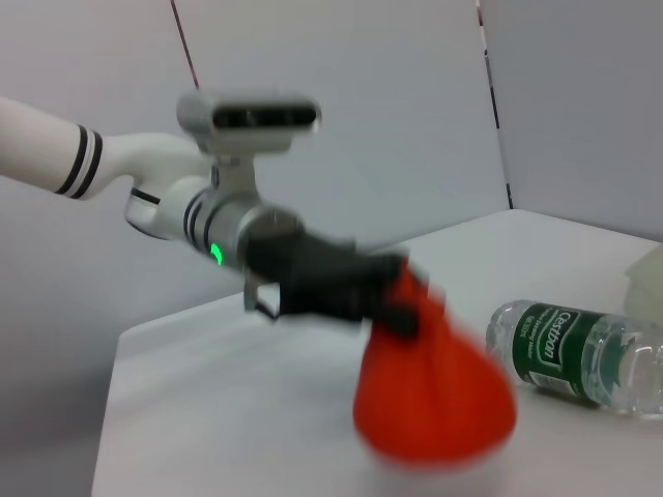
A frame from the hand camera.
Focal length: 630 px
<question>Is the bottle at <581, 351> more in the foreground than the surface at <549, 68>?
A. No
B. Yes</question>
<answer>B.</answer>
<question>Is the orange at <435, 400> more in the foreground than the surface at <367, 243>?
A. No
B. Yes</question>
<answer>B.</answer>
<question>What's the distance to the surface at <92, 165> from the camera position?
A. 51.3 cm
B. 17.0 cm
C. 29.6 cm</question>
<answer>A.</answer>
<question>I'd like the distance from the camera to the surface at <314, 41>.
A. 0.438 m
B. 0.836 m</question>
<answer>B.</answer>
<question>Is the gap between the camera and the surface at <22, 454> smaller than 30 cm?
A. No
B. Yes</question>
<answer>A.</answer>
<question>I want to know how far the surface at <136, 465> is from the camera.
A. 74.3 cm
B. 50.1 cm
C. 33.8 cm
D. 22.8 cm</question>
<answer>B.</answer>
